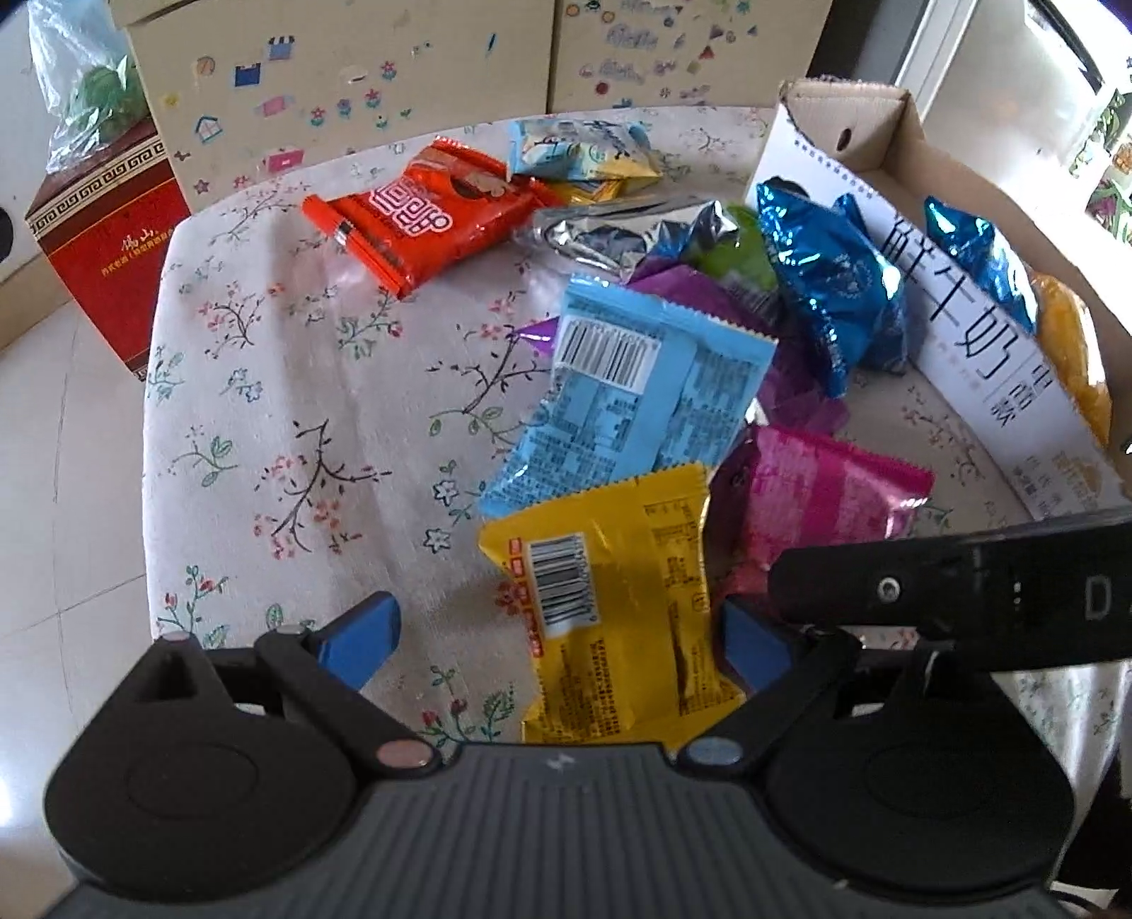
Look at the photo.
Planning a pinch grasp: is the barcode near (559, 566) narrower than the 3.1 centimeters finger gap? yes
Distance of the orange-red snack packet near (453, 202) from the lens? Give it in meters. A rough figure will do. 0.21 meters
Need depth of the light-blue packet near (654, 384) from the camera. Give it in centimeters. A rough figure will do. 16 centimeters
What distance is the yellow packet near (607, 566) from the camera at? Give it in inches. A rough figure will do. 5 inches
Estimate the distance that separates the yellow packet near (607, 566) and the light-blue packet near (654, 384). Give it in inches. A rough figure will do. 2 inches
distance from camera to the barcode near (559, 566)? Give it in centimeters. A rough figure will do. 14 centimeters
